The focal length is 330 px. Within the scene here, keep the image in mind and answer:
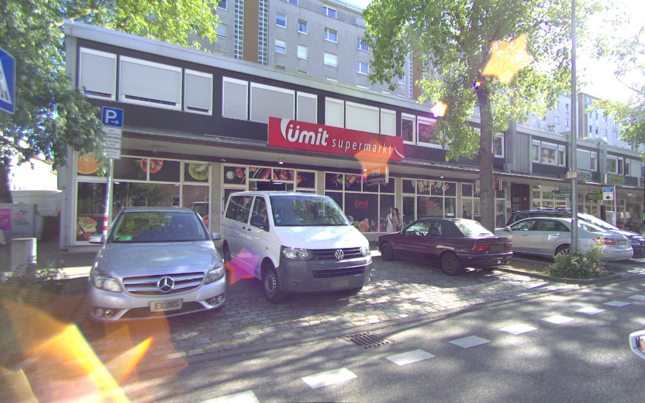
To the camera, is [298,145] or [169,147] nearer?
[169,147]

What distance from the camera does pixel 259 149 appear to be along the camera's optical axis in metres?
11.6

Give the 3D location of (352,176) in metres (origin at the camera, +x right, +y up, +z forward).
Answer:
(1.35, 1.28, 15.99)

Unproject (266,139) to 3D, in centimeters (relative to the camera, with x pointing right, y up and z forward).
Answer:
(-205, 219, 1166)

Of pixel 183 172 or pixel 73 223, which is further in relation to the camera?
pixel 183 172

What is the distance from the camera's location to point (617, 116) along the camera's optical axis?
18.5 meters

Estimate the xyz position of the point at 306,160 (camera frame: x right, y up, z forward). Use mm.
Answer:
(-766, 1726, 13598)

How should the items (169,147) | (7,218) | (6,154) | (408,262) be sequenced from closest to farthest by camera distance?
(6,154) → (408,262) → (169,147) → (7,218)

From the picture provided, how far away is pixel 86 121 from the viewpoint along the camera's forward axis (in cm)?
705

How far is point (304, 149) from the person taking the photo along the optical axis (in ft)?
40.6

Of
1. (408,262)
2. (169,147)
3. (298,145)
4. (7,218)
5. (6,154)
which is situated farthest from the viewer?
(7,218)

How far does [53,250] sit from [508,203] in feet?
81.3

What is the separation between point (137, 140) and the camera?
9.84 meters

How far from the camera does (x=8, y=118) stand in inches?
142

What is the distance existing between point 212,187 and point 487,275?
9.86 metres

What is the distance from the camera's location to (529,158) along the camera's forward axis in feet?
75.5

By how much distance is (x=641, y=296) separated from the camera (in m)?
6.43

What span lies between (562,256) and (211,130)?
12.1 metres

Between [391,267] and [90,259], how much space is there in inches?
338

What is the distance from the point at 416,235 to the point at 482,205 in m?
3.15

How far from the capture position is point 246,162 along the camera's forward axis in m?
13.5

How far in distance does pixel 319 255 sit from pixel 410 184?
1310 centimetres
